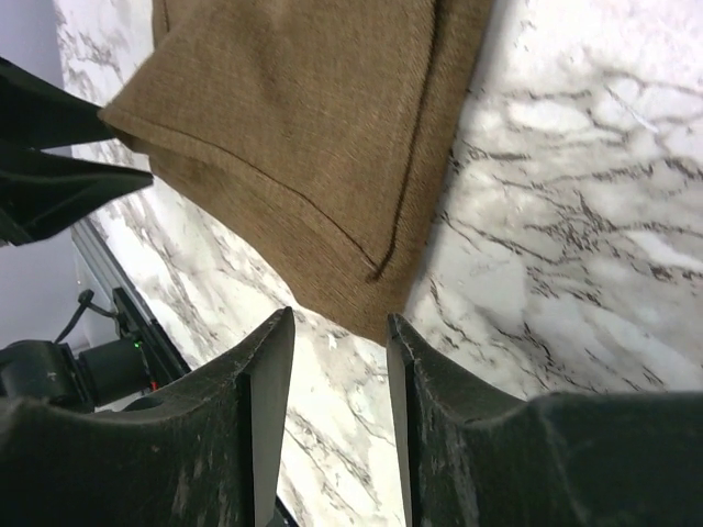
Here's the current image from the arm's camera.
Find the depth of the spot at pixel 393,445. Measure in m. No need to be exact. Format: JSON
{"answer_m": 0.21}
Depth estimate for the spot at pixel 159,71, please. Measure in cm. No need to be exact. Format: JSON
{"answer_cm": 21}
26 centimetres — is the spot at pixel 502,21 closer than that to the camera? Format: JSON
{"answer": true}
